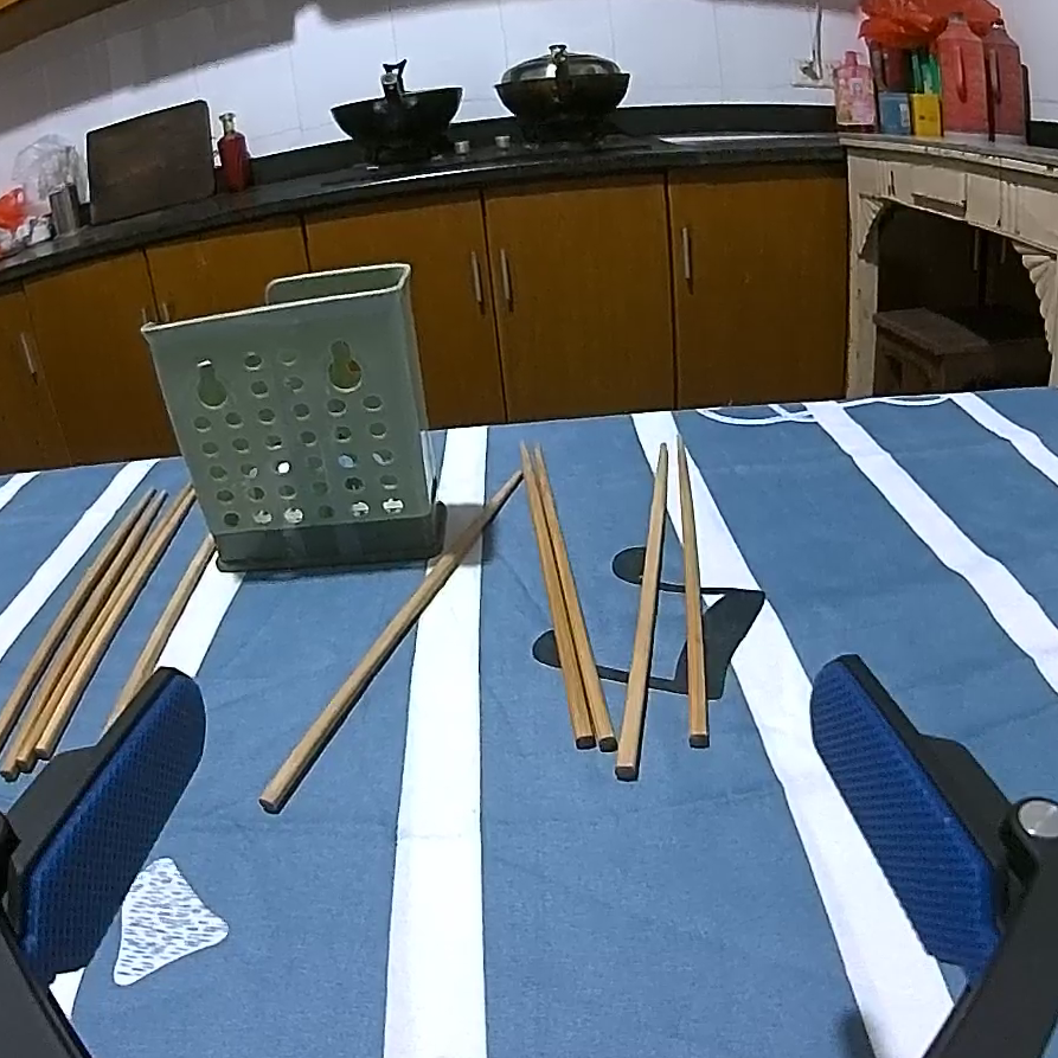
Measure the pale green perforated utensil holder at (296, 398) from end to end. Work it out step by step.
Physical span ≈ 15.9 cm
Opposite edges: (274, 281), (310, 565)
Span in pixels = √((310 − 274)² + (565 − 281)²) = 286 px
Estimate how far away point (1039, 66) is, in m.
1.420
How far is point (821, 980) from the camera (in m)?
0.155
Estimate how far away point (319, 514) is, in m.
0.379
